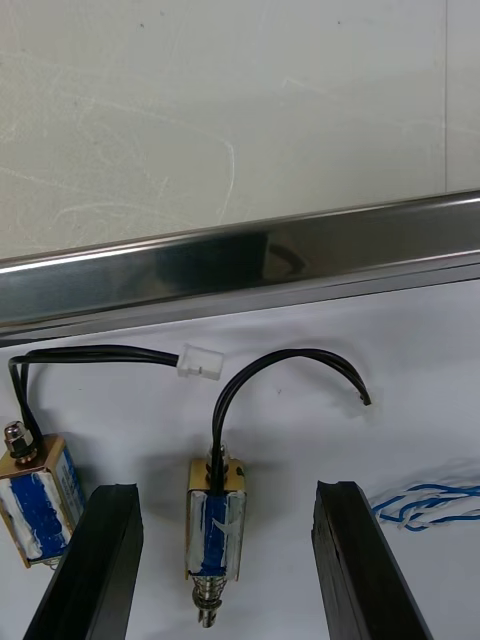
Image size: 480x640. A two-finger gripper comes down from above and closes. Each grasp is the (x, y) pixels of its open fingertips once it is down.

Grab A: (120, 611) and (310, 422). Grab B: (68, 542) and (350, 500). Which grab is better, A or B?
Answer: A

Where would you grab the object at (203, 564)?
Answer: [[146, 518], [276, 526]]

